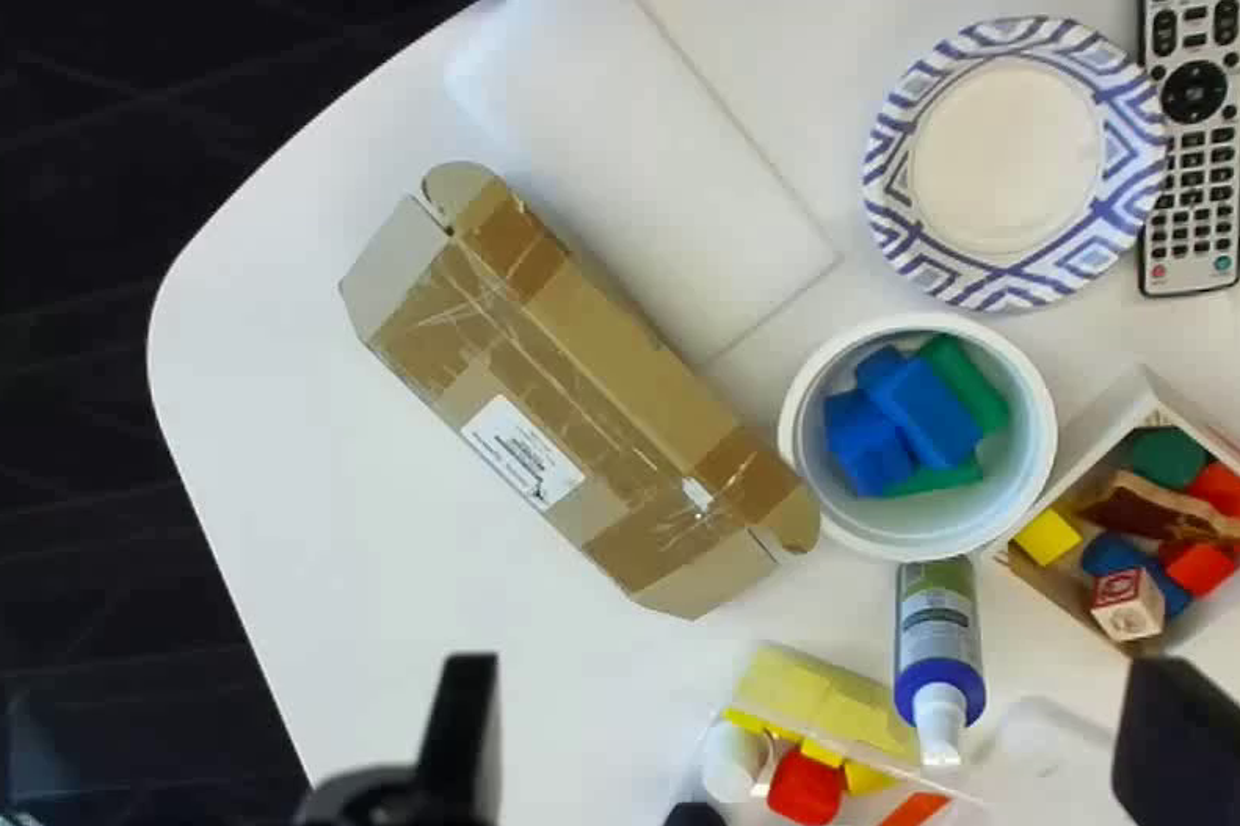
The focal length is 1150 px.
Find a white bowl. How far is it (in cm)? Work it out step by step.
Position in the image: (927, 527)
Edge pixels: (817, 494), (1035, 369)
Apparent size = sqrt((1035 - 817)^2 + (494 - 369)^2) = 251 px
Actual size ≈ 14.1 cm
Distance = focal length * actual size / apparent size = 1150 * 14.1 / 251 = 64.6 cm
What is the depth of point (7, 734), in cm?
224.1
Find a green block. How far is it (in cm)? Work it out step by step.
Position in the image: (939, 350)
Edge pixels: (930, 338), (1003, 428)
Apparent size = sqrt((1003 - 930)^2 + (428 - 338)^2) = 116 px
Actual size ≈ 6.6 cm
Distance = focal length * actual size / apparent size = 1150 * 6.6 / 116 = 65.4 cm
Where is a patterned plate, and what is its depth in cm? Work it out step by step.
Position in the image: (989, 279)
Edge pixels: (905, 75), (1122, 253)
Apparent size = sqrt((1122 - 905)^2 + (253 - 75)^2) = 281 px
Actual size ≈ 14.9 cm
Distance = focal length * actual size / apparent size = 1150 * 14.9 / 281 = 61.0 cm
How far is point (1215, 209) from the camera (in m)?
0.60
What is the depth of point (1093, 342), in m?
0.67
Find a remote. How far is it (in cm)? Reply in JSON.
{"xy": [1212, 127], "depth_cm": 58.0}
